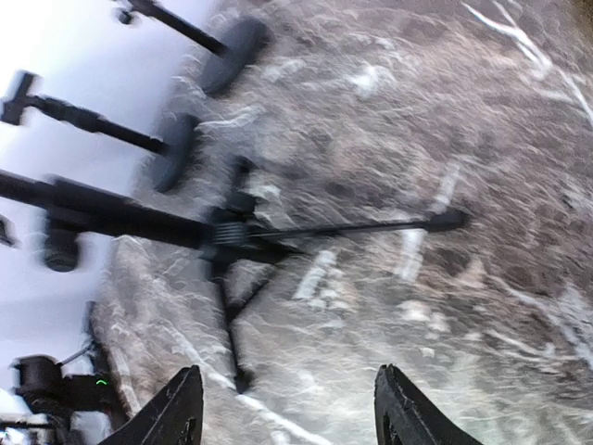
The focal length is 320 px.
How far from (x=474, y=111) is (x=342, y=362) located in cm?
16.4

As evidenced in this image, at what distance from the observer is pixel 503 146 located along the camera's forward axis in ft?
0.448

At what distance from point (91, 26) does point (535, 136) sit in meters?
0.601

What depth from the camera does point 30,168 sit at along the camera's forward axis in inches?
16.03

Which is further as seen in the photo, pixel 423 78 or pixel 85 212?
pixel 423 78

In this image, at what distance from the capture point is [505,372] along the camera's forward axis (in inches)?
4.46

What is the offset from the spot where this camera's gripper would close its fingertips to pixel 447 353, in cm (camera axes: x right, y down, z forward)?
(7.9, 1.3, 4.2)

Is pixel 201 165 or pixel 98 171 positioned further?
pixel 98 171

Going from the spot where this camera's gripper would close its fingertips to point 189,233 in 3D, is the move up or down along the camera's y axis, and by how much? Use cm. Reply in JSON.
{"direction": "up", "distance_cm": 4.7}

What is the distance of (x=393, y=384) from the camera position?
3.08 inches

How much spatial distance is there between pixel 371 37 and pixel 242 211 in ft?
0.560

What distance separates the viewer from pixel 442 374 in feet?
0.440

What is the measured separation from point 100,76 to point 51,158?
6.35 inches

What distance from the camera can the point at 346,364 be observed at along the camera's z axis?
0.564 ft

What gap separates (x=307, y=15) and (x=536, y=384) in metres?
0.347

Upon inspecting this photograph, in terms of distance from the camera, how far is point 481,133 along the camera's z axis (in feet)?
0.480

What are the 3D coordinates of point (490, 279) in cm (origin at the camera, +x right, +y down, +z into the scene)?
(9.8, 2.7, 13.0)

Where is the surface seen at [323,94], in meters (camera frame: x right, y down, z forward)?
(0.028, -0.101, 0.234)

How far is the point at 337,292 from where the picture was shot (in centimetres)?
18.8

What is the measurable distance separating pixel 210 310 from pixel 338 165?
16.5cm

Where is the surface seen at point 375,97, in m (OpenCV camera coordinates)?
(0.060, -0.085, 0.200)

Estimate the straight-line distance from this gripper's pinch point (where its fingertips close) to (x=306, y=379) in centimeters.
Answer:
10.6

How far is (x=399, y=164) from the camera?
0.178 meters

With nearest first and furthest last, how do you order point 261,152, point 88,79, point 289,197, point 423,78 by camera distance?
point 423,78 < point 289,197 < point 261,152 < point 88,79

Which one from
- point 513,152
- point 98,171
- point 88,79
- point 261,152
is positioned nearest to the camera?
point 513,152

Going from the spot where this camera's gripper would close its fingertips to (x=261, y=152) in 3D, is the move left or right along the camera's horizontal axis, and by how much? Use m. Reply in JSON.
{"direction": "left", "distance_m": 0.023}

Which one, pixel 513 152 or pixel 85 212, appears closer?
pixel 85 212
